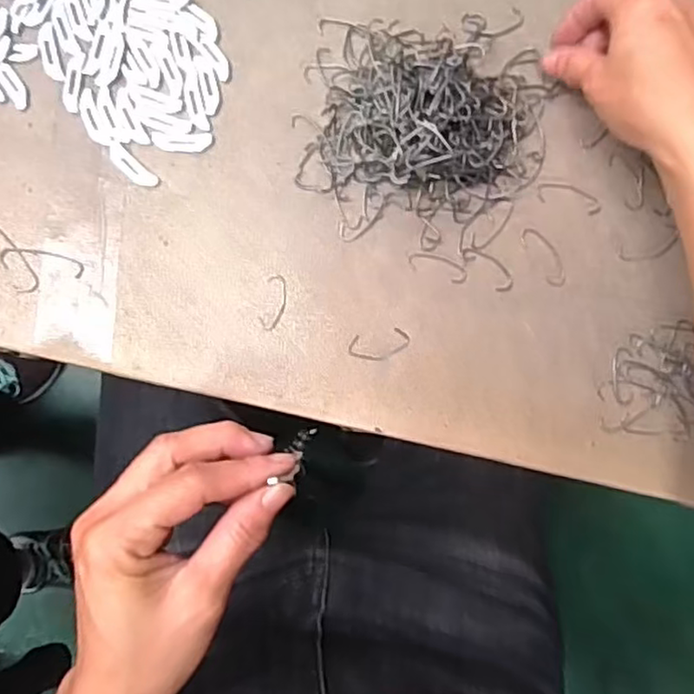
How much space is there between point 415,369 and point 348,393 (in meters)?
0.043

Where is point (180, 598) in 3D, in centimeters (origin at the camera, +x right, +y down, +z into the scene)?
(-6.5, 9.9, 25.8)

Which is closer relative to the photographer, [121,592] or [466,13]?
[121,592]

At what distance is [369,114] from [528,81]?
10.1cm

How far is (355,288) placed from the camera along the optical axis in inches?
15.49

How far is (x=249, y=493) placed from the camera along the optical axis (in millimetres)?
273

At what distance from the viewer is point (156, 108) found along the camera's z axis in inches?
15.63

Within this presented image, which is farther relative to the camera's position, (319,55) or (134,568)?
(319,55)

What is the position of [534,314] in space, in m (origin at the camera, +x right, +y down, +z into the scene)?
(0.113, -0.020, 0.393)

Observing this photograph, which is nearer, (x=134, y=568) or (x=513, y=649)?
(x=134, y=568)

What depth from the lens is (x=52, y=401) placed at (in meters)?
1.163

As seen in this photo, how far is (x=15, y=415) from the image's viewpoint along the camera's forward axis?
1122mm

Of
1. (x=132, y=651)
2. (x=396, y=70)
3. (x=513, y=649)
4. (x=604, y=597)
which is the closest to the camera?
(x=132, y=651)

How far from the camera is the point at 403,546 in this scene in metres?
0.466

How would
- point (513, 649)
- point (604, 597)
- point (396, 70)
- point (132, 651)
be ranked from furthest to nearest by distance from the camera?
point (604, 597), point (513, 649), point (396, 70), point (132, 651)

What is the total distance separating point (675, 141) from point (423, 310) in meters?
0.157

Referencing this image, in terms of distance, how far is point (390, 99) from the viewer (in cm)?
37.6

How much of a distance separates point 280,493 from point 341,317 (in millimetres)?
143

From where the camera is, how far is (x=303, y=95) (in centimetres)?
39.8

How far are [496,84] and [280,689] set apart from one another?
1.217 ft

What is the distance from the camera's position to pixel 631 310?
1.287 ft

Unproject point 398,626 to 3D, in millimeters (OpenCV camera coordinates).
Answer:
(33, 180, 421)

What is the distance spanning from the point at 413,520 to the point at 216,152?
28.9 centimetres
